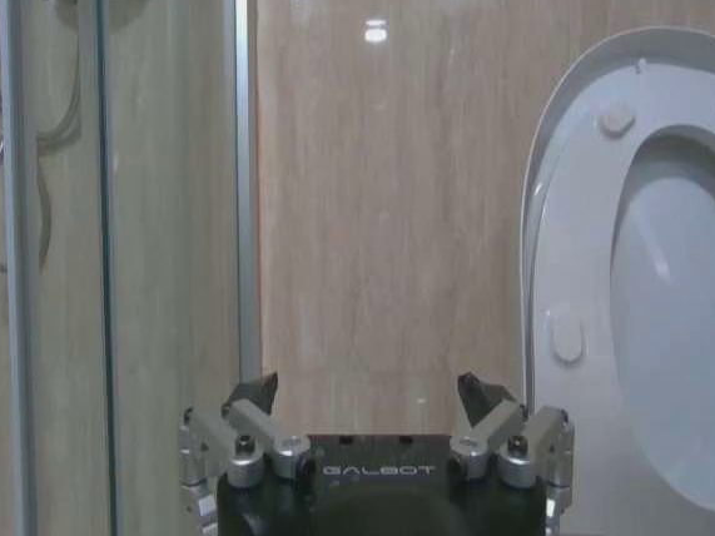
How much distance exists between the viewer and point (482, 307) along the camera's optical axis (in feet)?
2.343

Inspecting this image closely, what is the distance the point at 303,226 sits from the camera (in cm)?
75.0

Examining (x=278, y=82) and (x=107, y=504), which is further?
(x=278, y=82)

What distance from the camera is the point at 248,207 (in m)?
0.721

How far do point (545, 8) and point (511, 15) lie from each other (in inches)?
2.30

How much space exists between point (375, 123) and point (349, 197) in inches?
4.39

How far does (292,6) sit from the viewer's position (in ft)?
2.498

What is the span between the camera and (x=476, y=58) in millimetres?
723

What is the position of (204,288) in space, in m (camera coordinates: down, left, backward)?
(0.025, 0.246, -0.641)

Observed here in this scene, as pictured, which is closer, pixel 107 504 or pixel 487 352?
pixel 107 504

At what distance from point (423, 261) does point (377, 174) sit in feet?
0.473

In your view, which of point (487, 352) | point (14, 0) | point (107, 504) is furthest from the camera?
point (487, 352)

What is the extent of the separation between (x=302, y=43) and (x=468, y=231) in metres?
0.406

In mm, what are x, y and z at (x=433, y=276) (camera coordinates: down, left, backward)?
(11, -133, -723)

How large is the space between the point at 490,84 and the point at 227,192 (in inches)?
19.23

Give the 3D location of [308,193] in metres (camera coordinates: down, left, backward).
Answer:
(-0.104, 0.094, -0.750)

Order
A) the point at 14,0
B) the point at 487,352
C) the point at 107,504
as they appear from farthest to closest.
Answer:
the point at 487,352 → the point at 107,504 → the point at 14,0

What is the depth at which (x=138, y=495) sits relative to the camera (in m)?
0.443

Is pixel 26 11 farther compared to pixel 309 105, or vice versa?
pixel 309 105

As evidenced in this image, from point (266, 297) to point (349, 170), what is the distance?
23.5 cm

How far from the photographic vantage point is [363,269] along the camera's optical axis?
0.736 meters

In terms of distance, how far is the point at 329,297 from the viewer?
0.742 m

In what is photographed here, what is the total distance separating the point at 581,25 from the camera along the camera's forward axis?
0.704 m
